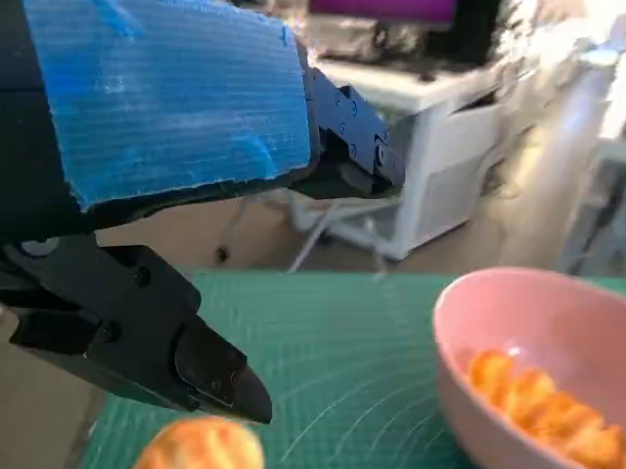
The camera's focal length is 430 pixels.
Seen from the camera, pixel (x=453, y=414) lies at a depth of 26 centimetres.
Seen from the camera, pixel (x=573, y=387) lies at a depth of 34 centimetres.
Seen from the camera, pixel (x=369, y=280) lies at a depth of 50 centimetres.
Seen from the camera, pixel (x=458, y=375) lies at a depth of 25 centimetres.
